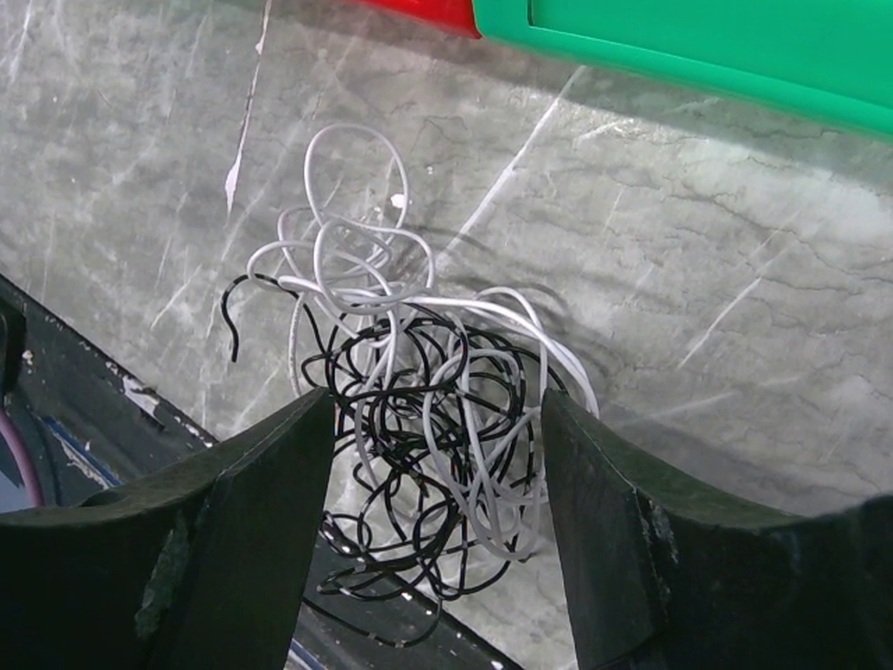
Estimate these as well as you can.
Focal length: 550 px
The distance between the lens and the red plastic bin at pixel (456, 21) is one hundred thirty-eight millimetres.
